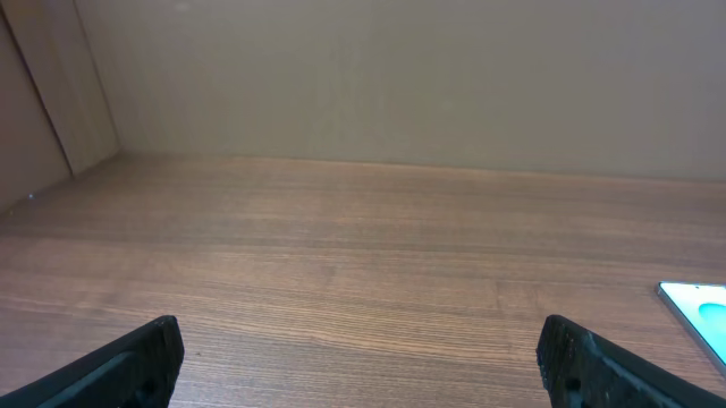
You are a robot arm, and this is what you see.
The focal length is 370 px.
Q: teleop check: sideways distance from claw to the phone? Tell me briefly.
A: 309 millimetres right, more or less.
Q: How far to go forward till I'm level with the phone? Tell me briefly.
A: 196 millimetres in the pointing direction.
